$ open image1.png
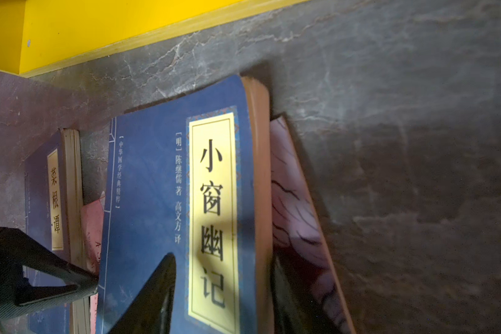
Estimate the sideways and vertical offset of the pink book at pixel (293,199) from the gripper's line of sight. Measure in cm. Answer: 3.4 right; 2.7 up
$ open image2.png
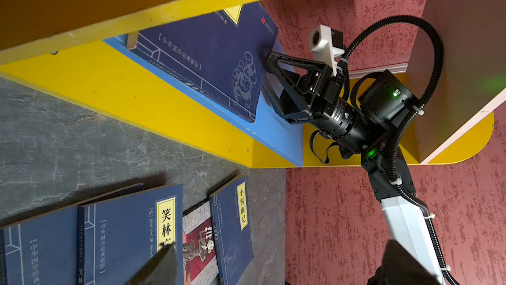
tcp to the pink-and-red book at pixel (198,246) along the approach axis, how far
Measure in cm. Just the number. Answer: 21.9
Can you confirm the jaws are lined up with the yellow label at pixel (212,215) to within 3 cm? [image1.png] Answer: Yep.
